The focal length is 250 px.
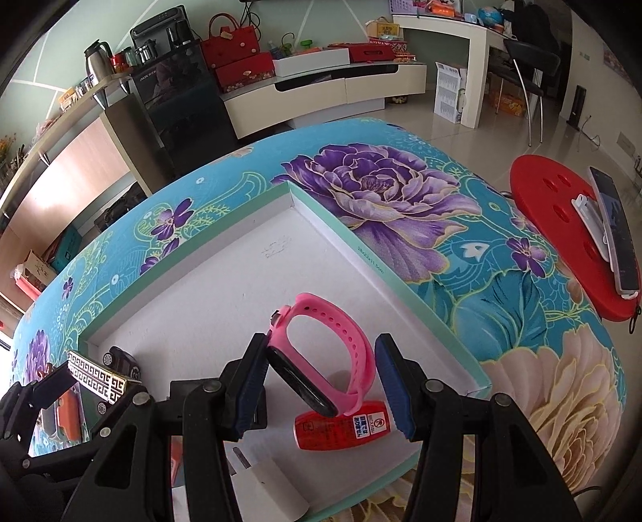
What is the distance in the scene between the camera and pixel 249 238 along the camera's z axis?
22.5 centimetres

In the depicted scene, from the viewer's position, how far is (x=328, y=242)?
0.685 feet

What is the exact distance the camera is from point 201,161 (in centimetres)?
103.4

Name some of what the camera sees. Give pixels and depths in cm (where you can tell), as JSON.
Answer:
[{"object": "phone", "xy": [616, 229]}, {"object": "pink wristband watch", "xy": [317, 357], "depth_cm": 15.8}, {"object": "red bottle", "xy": [341, 428], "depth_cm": 11.4}, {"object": "red stool", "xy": [562, 217]}, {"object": "white charger plug", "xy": [267, 488]}]

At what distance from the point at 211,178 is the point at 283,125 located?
1.247 meters

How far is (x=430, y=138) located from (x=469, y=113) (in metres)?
0.428

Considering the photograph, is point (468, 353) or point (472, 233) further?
point (472, 233)

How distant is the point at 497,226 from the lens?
7.39 inches

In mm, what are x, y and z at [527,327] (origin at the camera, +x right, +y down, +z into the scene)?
(157, 39, 134)

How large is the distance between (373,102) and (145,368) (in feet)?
5.483

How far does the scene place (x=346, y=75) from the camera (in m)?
1.019

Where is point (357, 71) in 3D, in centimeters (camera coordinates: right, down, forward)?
(21.1, -114.5, 101.5)

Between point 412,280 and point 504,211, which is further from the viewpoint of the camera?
point 504,211

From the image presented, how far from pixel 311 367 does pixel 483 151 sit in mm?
1472

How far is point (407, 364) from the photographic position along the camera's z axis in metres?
0.087

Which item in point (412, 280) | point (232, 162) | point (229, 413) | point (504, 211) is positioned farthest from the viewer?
point (232, 162)

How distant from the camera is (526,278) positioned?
0.510 feet

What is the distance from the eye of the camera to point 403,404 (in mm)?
71
